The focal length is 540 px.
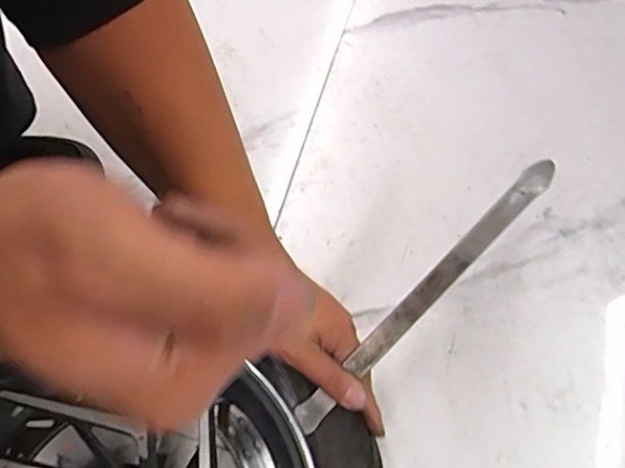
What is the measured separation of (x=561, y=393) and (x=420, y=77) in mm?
397

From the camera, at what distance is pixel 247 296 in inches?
5.22

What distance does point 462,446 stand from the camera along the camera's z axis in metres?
0.495

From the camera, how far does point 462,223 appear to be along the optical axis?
583 mm

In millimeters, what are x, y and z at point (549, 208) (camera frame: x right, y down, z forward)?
(264, -28, 596)

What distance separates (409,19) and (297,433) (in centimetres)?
53.8

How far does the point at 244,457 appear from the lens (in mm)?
482

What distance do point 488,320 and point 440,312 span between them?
0.050 m

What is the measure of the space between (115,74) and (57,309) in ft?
0.752

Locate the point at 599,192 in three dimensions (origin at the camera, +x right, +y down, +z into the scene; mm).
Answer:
(327, -47, 611)

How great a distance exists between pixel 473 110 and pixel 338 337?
0.385 meters

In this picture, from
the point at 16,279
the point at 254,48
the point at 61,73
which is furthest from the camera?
the point at 254,48

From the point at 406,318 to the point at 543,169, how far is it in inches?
6.27

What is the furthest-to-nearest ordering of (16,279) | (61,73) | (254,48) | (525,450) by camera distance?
(254,48) → (525,450) → (61,73) → (16,279)

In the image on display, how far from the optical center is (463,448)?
49.5 cm

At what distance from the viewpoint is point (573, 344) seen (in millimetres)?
534

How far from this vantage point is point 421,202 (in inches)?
23.77

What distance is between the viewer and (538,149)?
618mm

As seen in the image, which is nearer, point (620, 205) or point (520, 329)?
point (520, 329)

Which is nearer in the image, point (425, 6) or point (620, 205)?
point (620, 205)

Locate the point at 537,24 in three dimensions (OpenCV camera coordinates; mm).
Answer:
(300, -280, 715)

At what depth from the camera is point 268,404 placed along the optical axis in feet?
1.406

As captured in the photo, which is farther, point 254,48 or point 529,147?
point 254,48
